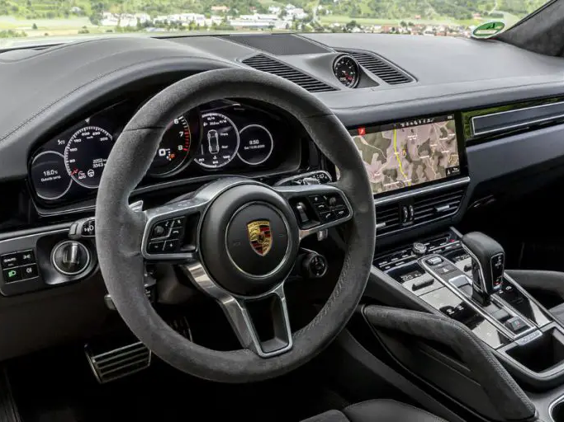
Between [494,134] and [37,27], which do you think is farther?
[494,134]

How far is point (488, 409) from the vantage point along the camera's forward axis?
1881 mm

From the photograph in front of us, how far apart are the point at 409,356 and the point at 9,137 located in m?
1.30

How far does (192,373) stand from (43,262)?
497 millimetres

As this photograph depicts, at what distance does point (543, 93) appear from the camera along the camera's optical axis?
284 cm

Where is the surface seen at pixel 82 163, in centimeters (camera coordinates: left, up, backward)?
(47, 11, -165)

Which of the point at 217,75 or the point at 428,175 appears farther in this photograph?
the point at 428,175

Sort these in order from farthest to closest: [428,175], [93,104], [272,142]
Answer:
1. [428,175]
2. [272,142]
3. [93,104]

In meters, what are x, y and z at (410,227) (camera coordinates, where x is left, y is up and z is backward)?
(-0.45, -0.06, -2.42)

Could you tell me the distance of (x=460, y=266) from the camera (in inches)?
94.9

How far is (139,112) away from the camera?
1.27 metres

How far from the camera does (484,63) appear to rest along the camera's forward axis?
9.69ft

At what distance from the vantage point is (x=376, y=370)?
7.16 ft

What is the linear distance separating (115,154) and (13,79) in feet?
2.32

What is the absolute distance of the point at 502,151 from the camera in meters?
2.68

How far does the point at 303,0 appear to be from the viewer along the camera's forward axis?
2.50 metres

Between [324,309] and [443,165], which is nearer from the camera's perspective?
[324,309]

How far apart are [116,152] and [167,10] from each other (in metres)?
1.07

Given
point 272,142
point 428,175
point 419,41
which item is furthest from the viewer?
point 419,41

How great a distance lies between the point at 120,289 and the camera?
4.12ft

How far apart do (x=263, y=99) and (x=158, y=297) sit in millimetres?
494

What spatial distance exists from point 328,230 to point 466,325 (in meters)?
0.69

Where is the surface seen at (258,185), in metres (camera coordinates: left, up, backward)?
(0.05, 0.05, -1.42)
